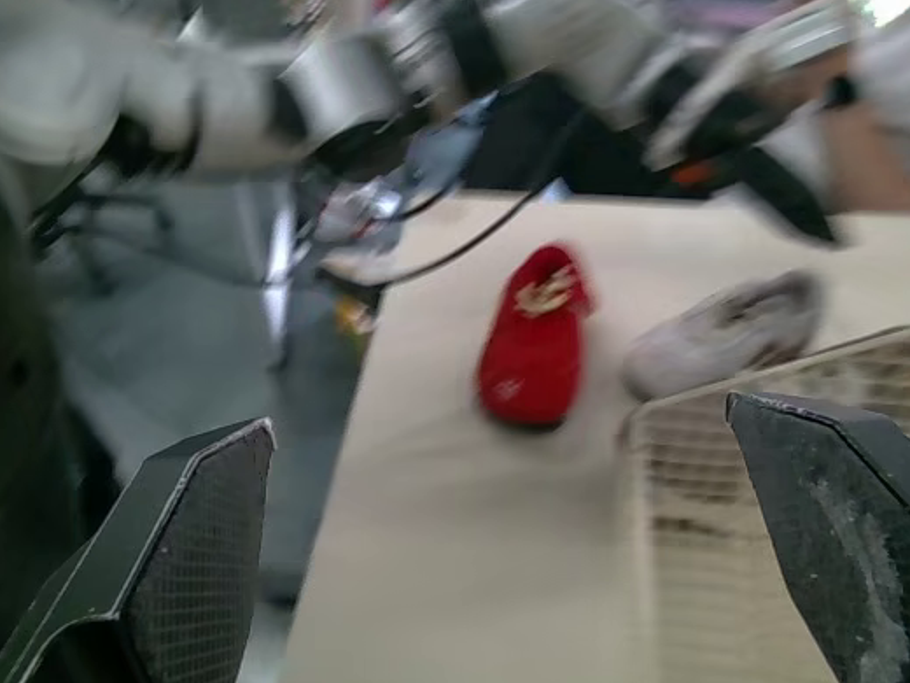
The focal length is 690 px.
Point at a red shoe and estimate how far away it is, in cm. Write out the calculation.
Pixel: (531, 366)
Endpoints: (496, 322), (582, 351)
Size in the image = √((582 − 496)² + (351 − 322)²) = 91 px
True size ≈ 6.6 cm
Depth = focal length × true size ÷ size in the image = 690 × 6.6 ÷ 91 = 50.0 cm
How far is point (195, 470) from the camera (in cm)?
7.6
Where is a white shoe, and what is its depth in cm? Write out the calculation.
Pixel: (756, 326)
Endpoints: (624, 364), (822, 305)
Size in the image = √((822 − 624)² + (364 − 305)²) = 207 px
True size ≈ 14.0 cm
Depth = focal length × true size ÷ size in the image = 690 × 14.0 ÷ 207 = 46.7 cm
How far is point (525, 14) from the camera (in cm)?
36.9
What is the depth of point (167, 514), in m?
0.069
